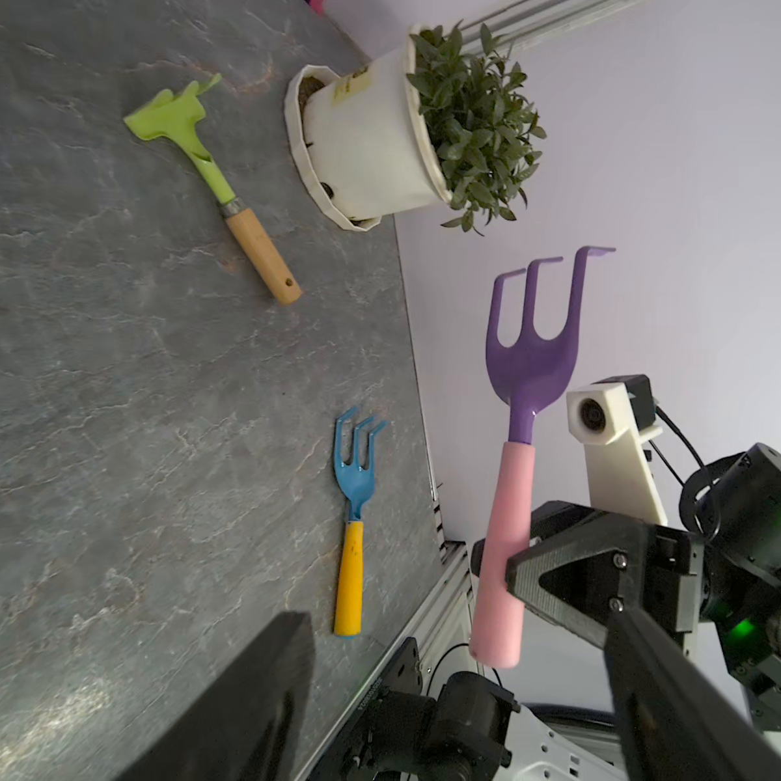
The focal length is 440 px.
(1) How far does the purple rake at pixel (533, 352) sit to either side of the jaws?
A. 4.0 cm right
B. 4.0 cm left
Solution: A.
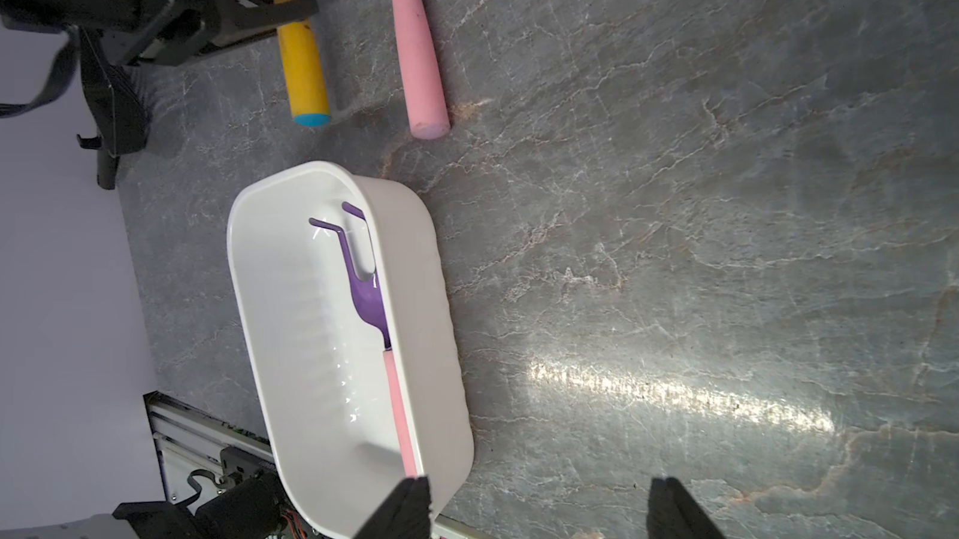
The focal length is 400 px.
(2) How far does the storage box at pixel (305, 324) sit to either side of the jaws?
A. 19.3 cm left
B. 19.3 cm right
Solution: A.
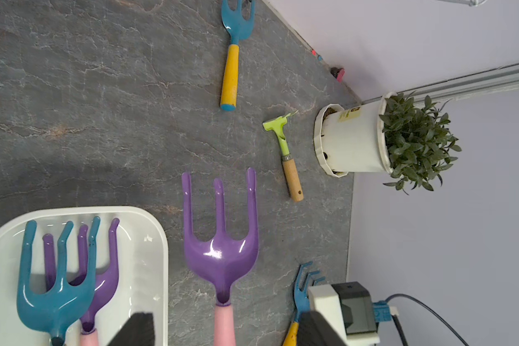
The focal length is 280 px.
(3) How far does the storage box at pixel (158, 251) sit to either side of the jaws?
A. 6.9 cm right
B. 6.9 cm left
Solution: B.
